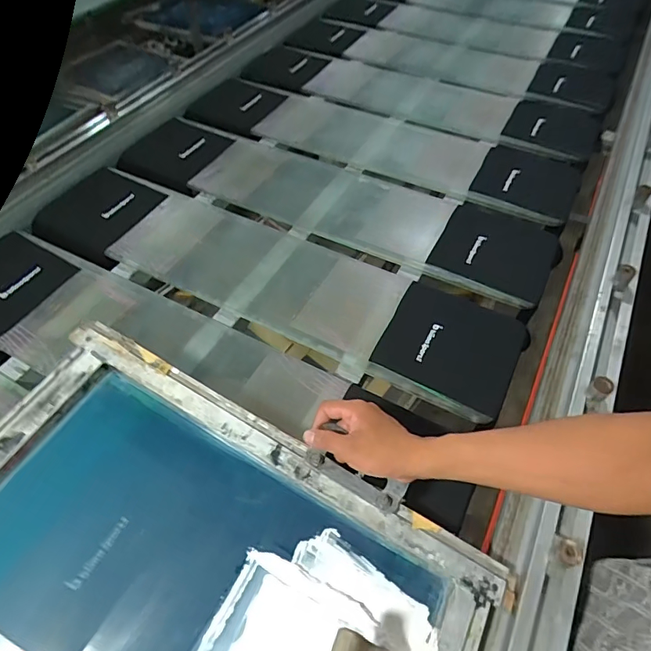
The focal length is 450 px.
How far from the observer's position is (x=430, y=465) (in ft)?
1.48

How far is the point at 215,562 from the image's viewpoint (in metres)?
0.48

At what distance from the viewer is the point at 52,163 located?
0.99 meters

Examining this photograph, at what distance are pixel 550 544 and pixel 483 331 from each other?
368mm

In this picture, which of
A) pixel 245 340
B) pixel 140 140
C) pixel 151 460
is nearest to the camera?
pixel 151 460

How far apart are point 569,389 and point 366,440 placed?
334 millimetres

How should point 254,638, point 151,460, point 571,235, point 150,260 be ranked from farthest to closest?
1. point 571,235
2. point 150,260
3. point 151,460
4. point 254,638

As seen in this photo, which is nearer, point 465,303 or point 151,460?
point 151,460

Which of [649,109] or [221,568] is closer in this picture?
[221,568]

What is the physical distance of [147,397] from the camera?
1.860 feet

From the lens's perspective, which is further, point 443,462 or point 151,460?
point 151,460

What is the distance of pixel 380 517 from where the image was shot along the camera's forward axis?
49.7 centimetres

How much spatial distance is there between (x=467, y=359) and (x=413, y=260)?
21.0 cm

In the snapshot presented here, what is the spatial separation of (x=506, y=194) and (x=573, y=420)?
2.150 ft

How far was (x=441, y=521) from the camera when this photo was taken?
1.762 ft

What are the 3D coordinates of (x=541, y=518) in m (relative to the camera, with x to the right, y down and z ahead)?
(0.245, 0.219, 0.516)

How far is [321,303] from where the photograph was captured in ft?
2.45

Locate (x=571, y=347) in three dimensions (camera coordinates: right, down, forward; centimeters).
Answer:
(36.3, 3.3, 66.9)

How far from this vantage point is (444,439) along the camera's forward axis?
0.46 meters

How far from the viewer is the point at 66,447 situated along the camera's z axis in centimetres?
50.6

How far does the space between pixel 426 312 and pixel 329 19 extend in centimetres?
170.9

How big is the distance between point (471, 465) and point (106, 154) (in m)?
1.02

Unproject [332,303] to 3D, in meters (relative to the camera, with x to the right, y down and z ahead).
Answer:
(0.011, -0.035, 0.747)
